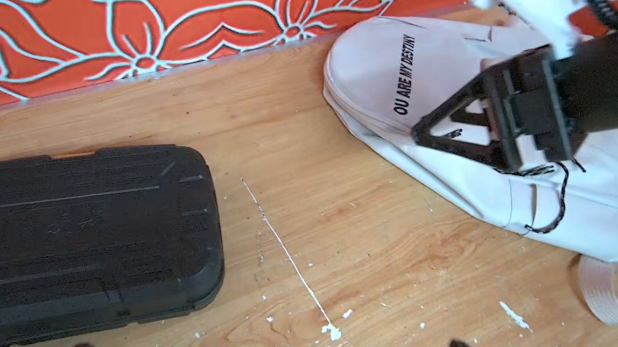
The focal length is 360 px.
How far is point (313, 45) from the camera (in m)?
0.565
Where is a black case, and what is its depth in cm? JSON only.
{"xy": [44, 236], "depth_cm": 28.6}
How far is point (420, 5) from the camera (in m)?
0.656
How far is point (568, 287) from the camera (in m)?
0.361
